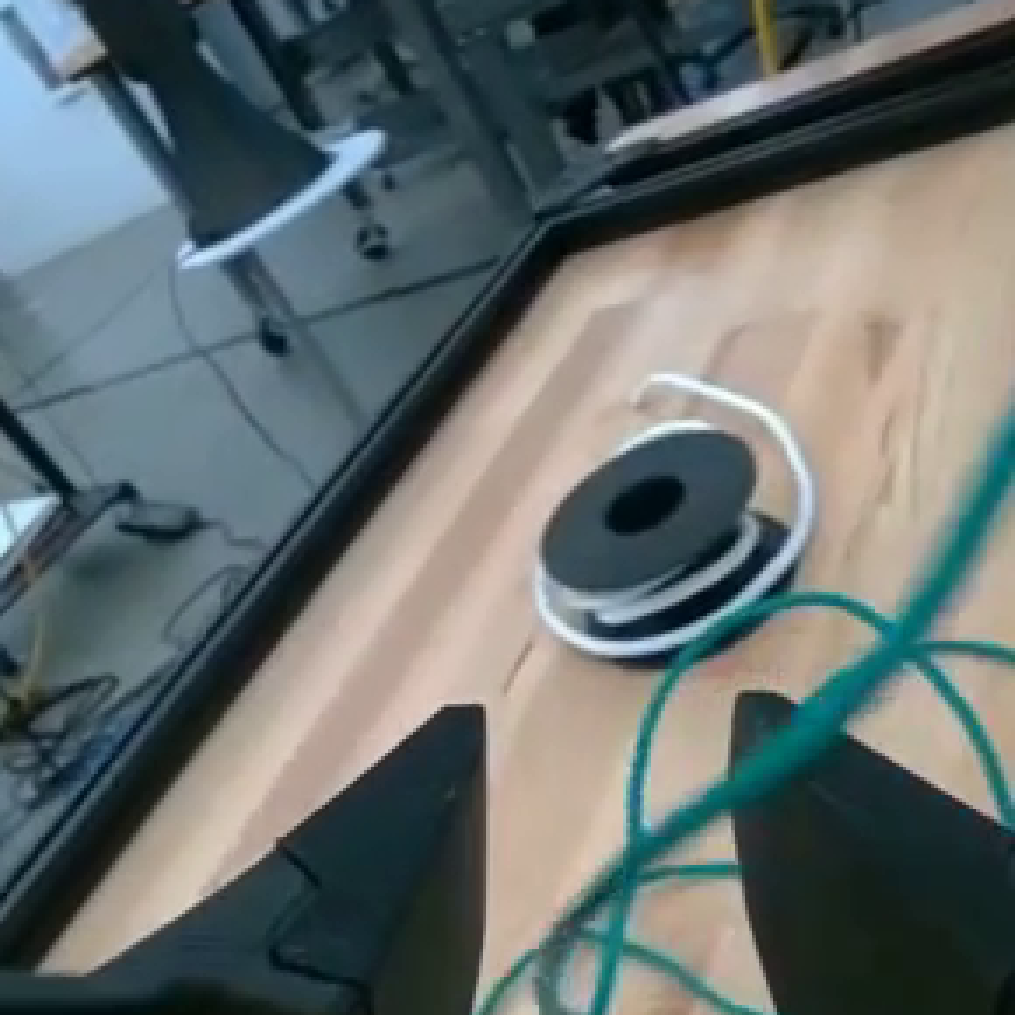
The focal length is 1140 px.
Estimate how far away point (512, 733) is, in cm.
33.4
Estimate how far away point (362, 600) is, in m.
0.440
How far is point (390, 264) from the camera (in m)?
3.625
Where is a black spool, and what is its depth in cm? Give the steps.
Position in the image: (645, 523)
Edges: (559, 587), (750, 491)
Span in pixels = √((750 - 559)² + (587 - 491)²) = 214 px
Actual span ≈ 5.9 cm
Depth = focal length × actual span / span in pixels = 1140 × 5.9 / 214 = 31.4 cm
